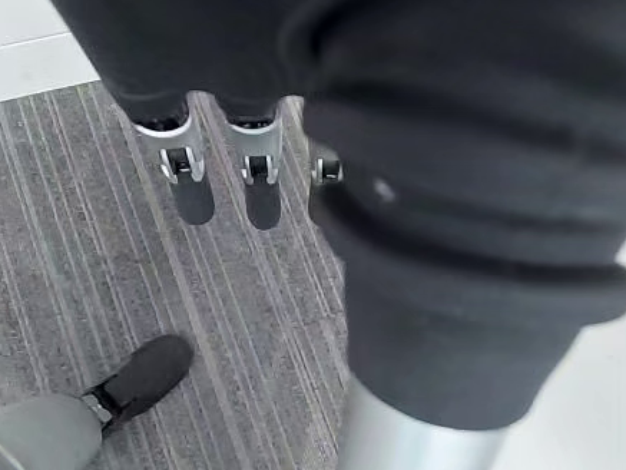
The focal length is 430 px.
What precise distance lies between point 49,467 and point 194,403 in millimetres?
274

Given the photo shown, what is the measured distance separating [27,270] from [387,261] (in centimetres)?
62.8

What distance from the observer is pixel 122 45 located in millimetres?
83

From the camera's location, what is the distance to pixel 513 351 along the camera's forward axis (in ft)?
0.195

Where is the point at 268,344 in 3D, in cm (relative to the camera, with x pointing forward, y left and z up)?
(58.4, 6.0, -14.9)

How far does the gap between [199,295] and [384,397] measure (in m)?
0.549

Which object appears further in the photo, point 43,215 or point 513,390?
point 43,215

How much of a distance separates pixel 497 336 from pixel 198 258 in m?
0.568

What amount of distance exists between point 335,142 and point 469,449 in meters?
0.051

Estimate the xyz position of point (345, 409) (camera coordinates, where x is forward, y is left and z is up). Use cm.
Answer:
(7.4, -0.6, -3.0)

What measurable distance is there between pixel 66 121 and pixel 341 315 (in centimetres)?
45.3

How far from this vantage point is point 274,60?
77mm

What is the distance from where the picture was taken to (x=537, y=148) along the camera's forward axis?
51mm

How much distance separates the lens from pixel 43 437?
0.301 meters

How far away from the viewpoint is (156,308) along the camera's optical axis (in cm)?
57.7

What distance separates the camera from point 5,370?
1.775 feet

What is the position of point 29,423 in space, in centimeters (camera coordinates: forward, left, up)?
(30.3, 19.5, -13.0)

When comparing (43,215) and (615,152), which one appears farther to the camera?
(43,215)

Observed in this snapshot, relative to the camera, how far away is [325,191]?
71 mm

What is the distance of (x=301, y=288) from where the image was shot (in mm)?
603

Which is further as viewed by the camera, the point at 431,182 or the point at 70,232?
the point at 70,232
